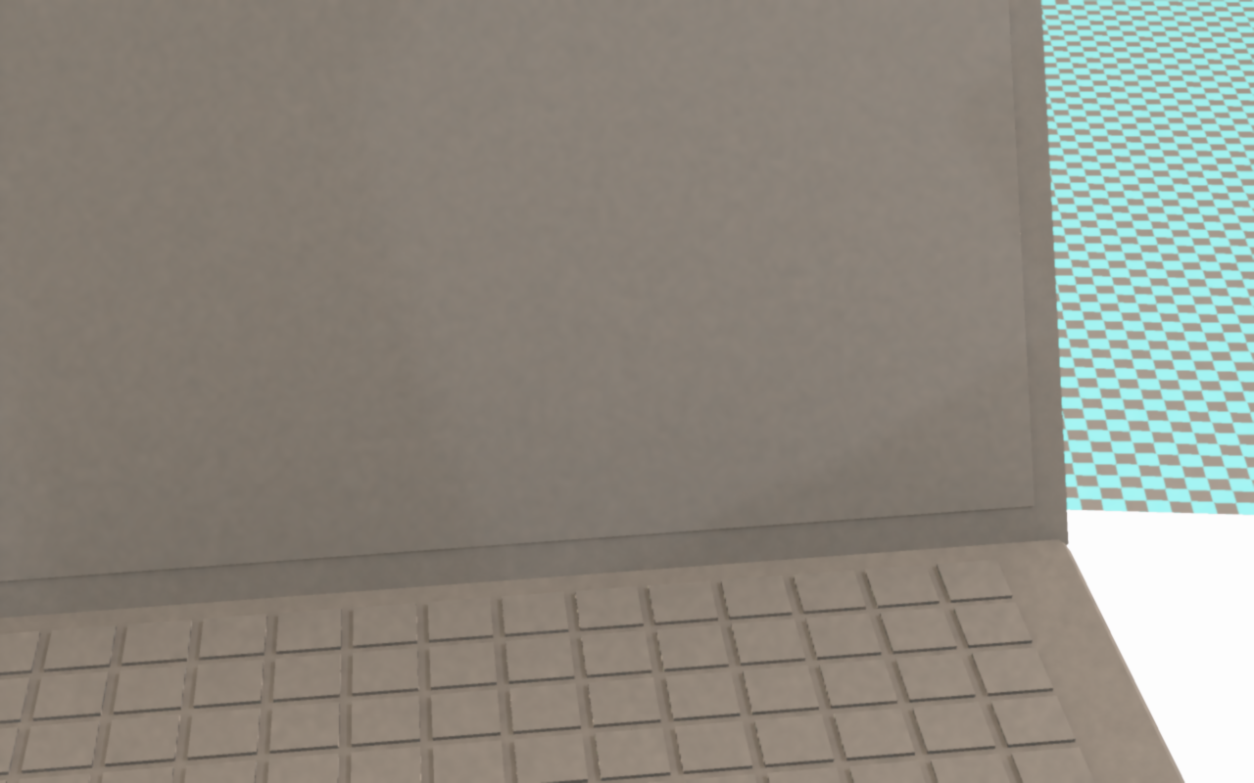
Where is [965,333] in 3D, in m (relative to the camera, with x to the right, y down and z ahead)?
(0.089, -0.015, 0.559)

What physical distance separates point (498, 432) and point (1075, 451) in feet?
5.339

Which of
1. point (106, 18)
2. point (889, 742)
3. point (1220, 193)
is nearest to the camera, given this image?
point (889, 742)

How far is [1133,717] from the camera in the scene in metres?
0.500

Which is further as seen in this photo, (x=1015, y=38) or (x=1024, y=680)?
(x=1015, y=38)

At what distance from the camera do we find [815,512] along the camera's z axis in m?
0.558

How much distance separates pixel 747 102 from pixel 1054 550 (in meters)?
0.143

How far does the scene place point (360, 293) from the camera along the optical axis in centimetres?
54.5

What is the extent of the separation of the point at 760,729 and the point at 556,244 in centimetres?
13.8

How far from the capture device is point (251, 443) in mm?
545

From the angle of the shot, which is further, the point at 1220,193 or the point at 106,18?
the point at 1220,193

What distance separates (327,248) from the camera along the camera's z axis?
0.544 m

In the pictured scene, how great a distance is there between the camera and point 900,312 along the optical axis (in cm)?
55.7

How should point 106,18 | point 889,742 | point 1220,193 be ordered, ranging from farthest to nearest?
point 1220,193, point 106,18, point 889,742

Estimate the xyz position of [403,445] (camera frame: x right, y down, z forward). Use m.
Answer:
(-0.058, 0.014, 0.548)

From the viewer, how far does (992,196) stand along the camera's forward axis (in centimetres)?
55.7

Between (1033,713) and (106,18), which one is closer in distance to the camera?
(1033,713)

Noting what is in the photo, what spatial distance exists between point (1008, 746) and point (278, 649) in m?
0.180

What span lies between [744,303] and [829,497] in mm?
56

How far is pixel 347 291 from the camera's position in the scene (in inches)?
21.44

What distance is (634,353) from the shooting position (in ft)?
1.810

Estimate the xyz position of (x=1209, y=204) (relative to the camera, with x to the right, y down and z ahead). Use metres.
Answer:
(0.711, -0.229, 2.583)

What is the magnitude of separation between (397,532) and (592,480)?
0.052 m
